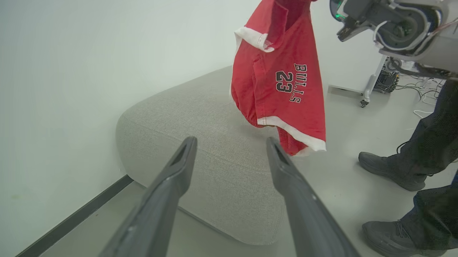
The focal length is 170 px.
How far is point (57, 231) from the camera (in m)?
0.479
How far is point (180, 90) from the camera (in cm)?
59.7
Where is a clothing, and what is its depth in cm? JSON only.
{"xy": [276, 84], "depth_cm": 29.1}
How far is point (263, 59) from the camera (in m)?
0.277
